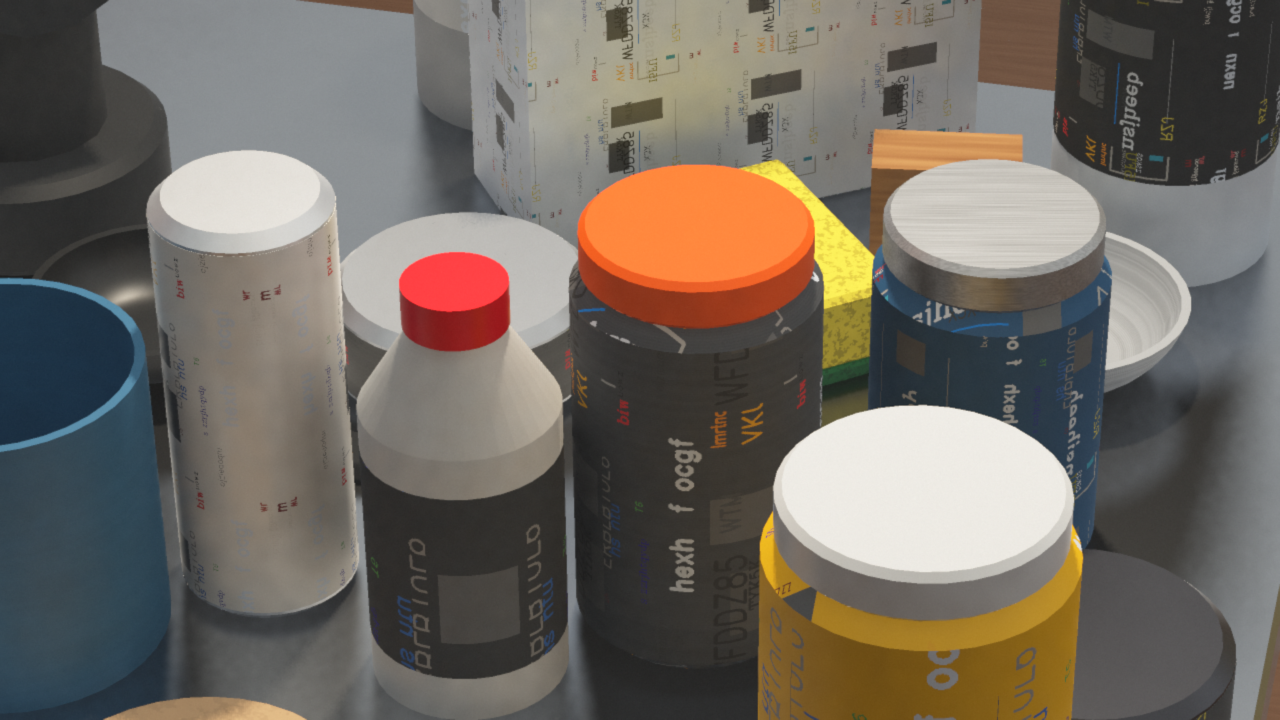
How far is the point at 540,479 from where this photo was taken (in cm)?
100.0

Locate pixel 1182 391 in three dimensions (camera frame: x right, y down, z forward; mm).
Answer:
(175, 10, 1168)

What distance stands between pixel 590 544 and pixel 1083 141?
0.262 meters

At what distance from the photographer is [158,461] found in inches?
44.93

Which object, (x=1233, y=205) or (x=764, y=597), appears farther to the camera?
(x=1233, y=205)

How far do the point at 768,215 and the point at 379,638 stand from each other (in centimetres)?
16.5

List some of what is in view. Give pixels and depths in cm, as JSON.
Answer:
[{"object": "jar", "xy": [997, 307], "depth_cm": 102.2}]

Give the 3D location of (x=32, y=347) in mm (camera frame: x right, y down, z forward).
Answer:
(-179, -4, 1071)

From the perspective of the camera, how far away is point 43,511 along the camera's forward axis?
1.004 metres

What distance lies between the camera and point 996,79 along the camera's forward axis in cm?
281.1

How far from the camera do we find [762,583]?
90.7cm

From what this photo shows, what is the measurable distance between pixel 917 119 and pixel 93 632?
379mm

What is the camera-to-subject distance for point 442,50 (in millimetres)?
1300

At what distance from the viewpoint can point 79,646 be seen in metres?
1.034

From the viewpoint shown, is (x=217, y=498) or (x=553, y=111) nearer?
(x=217, y=498)

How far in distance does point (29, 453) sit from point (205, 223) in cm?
8.0

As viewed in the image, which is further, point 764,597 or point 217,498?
point 217,498

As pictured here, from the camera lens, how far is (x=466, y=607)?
1.011 meters
